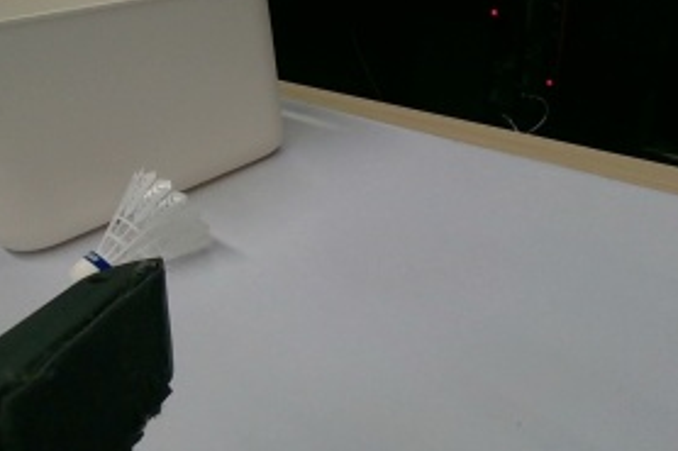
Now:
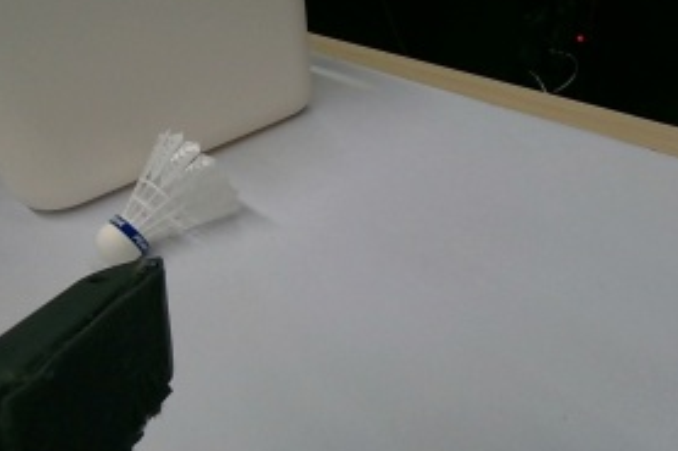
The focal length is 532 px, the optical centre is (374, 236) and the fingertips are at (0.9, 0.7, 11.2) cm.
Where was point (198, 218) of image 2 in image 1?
[171, 252]
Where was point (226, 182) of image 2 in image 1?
[198, 217]
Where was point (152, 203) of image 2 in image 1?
[125, 239]
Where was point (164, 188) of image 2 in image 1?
[137, 224]
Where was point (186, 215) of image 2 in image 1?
[159, 250]
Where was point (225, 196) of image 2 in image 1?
[197, 231]
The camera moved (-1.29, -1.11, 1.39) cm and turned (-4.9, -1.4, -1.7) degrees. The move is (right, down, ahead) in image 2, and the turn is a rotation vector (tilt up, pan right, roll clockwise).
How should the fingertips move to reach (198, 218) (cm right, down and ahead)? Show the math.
Same point in image 1: (171, 252)
Lens distortion: small
With the camera's turn undone = (171, 252) rotated by (4.9, 1.4, 1.7) degrees = (186, 201)
Disparity in y = 201 - 218 = -17 px
Pixels from centre = 201 - 236 = -35 px
Depth = (focal length × move down - pixels from centre × move ahead) / disparity = (532 × (-1.11) - (-35) × 1.39) / (-17) = (-590.52 - (-48.65)) / (-17) = -541.87 / (-17) = 31.9 cm
Right of the camera = (x - centre x) × depth / focal length = (198 - 374) × 31.9 / 532 = -10.6 cm
Down from the camera = (y - centre y) × depth / focal length = (218 - 236) × 31.9 / 532 = -1.1 cm
Offset = (right, down, depth) - fingertips = (-10.6, -1.1, 31.9) - (0.9, 0.7, 11.2) = (-11.5, -1.8, 20.7) cm
Between the fingers? no
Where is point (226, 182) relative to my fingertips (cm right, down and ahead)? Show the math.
Same point in image 1: (198, 217)
Lens distortion: small
With the camera's turn undone = (198, 217) rotated by (4.9, 1.4, 1.7) degrees = (212, 166)
Disparity in y = 166 - 182 = -16 px
Pixels from centre = 166 - 236 = -70 px
Depth = (focal length × move down - pixels from centre × move ahead) / disparity = (532 × (-1.11) - (-70) × 1.39) / (-16) = (-590.52 - (-97.3)) / (-16) = -493.22 / (-16) = 30.8 cm
Right of the camera = (x - centre x) × depth / focal length = (226 - 374) × 30.8 / 532 = -8.6 cm
Down from the camera = (y - centre y) × depth / focal length = (182 - 236) × 30.8 / 532 = -3.1 cm
Offset = (right, down, depth) - fingertips = (-8.6, -3.1, 30.8) - (0.9, 0.7, 11.2) = (-9.5, -3.8, 19.6) cm
Between the fingers? no
